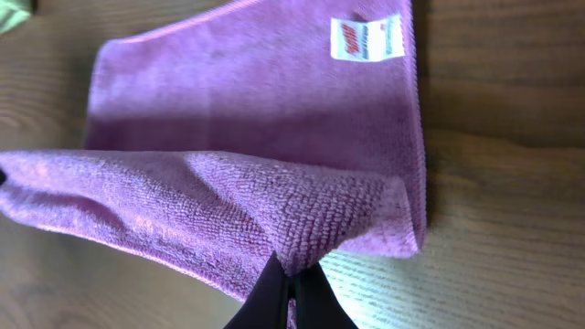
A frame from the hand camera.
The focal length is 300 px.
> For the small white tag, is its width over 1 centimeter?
yes
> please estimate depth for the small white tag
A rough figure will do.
16 centimeters
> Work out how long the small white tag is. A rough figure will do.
4 centimeters
